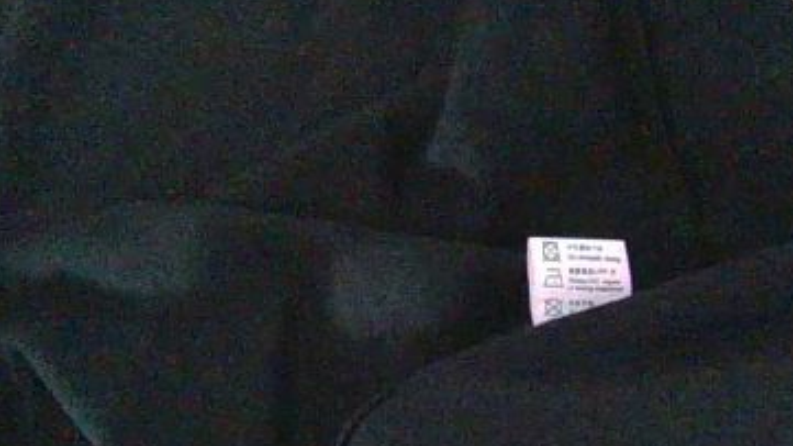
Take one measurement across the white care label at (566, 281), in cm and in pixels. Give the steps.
Actual span ~ 2.6 cm
Edges: (528, 281), (631, 281)
Span in pixels = 631 - 528 = 103 px
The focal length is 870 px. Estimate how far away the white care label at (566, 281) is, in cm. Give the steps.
Distance from the camera = focal length * actual span / span in pixels = 870 * 2.6 / 103 = 22.0 cm
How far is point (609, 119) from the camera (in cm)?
23.5
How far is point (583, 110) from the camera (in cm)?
23.7
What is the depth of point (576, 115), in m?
0.24
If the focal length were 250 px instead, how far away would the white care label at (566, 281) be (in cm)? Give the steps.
Distance from the camera = focal length * actual span / span in pixels = 250 * 2.6 / 103 = 6.3 cm
